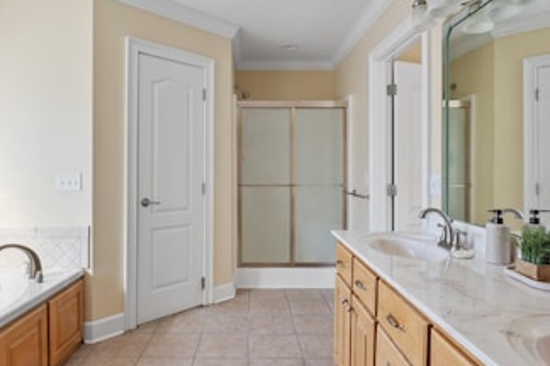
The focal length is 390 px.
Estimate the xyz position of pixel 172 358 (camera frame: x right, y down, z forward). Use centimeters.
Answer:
(-64, 107, 240)

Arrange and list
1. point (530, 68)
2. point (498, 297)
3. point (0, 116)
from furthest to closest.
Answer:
point (0, 116) > point (530, 68) > point (498, 297)

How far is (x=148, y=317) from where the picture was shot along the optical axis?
2.89 m

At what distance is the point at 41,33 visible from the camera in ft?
8.07

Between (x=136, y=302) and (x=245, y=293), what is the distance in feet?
3.62

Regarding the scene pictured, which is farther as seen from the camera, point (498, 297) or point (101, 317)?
point (101, 317)

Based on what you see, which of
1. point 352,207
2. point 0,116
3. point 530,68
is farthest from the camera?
point 352,207

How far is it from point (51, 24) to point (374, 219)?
267 cm

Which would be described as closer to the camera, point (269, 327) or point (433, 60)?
point (433, 60)

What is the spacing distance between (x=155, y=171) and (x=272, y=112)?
1.56 m

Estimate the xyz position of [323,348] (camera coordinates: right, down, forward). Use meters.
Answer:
(0.30, 1.07, 2.61)

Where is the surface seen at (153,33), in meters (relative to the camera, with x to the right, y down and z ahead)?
(-0.91, -1.11, 2.81)

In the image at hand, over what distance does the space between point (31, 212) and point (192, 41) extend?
1738 mm

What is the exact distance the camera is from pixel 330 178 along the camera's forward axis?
13.4 feet

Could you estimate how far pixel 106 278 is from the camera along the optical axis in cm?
264

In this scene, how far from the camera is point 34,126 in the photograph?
248 centimetres

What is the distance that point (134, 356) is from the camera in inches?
94.8

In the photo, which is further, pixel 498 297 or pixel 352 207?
pixel 352 207

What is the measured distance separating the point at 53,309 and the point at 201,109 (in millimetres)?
1775

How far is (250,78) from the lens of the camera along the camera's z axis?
177 inches

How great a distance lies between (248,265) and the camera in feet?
12.9

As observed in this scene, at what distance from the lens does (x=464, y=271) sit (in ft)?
4.65

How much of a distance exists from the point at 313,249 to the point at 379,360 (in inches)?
101
